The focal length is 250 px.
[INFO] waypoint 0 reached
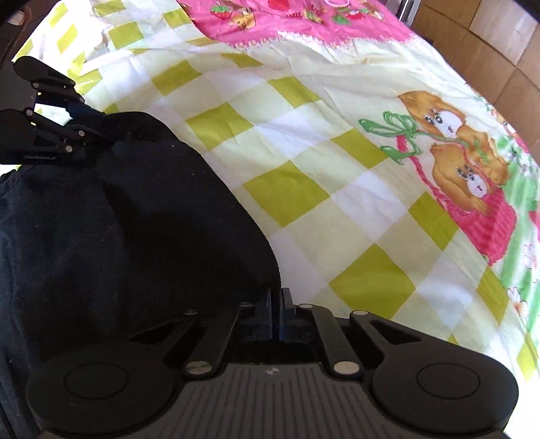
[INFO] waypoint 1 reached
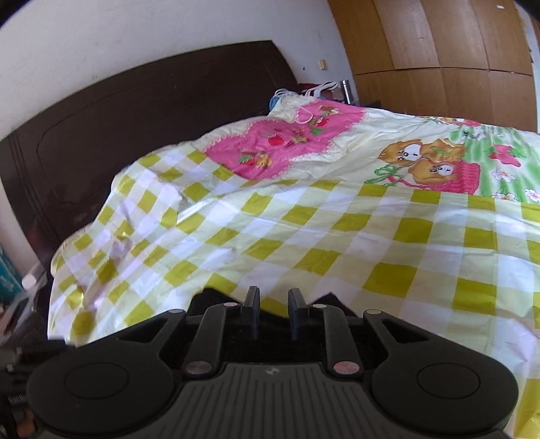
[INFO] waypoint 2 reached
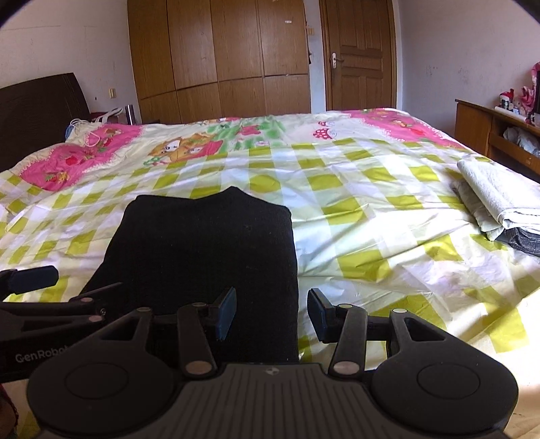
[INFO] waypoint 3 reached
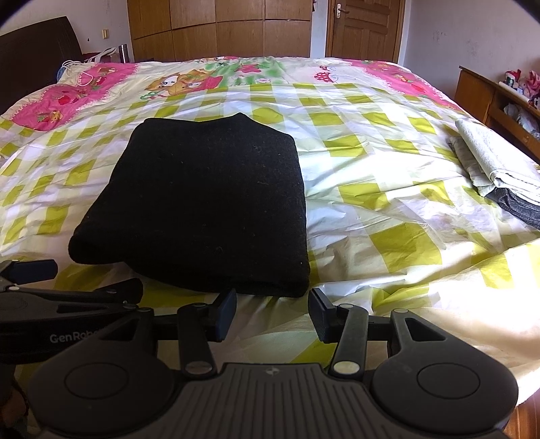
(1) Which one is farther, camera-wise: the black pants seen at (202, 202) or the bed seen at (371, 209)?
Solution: the bed
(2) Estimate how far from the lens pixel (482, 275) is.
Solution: 167 millimeters
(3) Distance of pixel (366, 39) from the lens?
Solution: 2164 millimeters
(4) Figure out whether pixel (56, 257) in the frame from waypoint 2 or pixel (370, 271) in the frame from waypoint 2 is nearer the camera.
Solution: pixel (370, 271) in the frame from waypoint 2
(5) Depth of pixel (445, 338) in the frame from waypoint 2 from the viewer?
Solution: 63 millimeters
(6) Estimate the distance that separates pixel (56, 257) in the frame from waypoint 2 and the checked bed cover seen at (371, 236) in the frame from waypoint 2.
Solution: 516 millimeters
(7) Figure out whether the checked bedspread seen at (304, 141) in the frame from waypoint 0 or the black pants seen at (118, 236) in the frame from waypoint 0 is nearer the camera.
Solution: the black pants
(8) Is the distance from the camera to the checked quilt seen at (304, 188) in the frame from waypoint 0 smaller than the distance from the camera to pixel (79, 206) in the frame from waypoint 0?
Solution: no
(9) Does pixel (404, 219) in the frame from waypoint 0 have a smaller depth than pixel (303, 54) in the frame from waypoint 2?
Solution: yes
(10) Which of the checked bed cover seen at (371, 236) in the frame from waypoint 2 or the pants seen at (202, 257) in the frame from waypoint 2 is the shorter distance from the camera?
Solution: the pants
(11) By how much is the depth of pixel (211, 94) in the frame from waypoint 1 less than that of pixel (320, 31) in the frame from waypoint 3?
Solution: 1086 millimeters
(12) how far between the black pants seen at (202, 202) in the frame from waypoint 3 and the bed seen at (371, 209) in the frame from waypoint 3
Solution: 190 millimeters
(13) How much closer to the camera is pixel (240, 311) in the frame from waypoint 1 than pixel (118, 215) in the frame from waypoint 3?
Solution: 92 millimeters
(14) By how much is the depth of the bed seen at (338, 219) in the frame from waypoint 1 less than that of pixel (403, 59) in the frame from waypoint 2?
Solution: 1823 millimeters
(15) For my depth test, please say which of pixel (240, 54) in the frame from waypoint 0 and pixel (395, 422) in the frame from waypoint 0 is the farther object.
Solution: pixel (240, 54) in the frame from waypoint 0
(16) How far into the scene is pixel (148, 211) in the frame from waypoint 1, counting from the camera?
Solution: 656 millimeters
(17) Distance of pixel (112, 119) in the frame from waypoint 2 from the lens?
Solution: 1412 millimeters
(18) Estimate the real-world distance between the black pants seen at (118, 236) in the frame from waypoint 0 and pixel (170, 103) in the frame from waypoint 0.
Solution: 190 millimeters
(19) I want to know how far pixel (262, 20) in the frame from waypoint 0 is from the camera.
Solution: 401 millimeters
